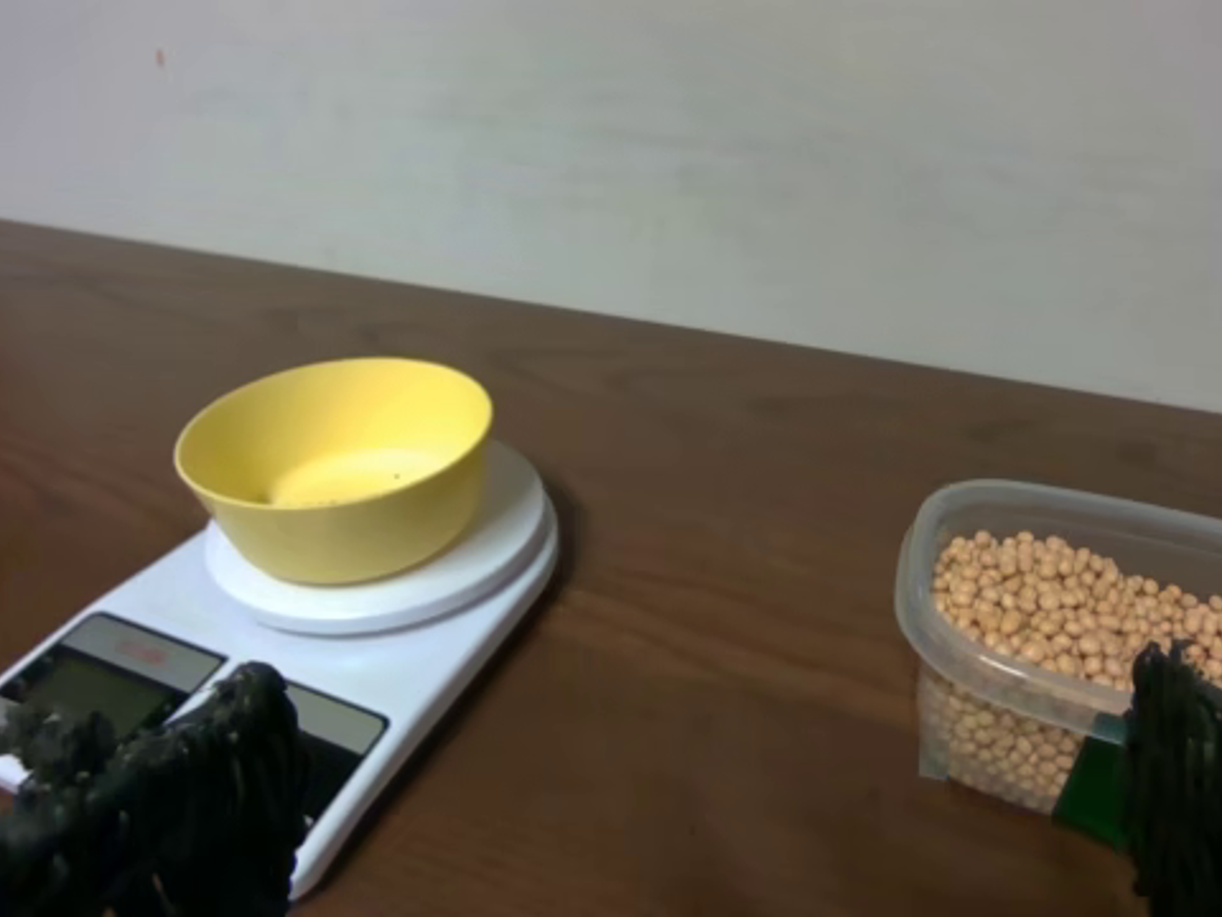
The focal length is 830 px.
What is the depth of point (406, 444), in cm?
37.4
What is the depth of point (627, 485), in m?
0.45
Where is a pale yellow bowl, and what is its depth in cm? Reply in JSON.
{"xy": [329, 459], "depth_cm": 37.0}
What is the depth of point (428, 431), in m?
0.37
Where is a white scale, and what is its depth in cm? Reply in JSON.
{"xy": [380, 648], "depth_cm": 30.7}
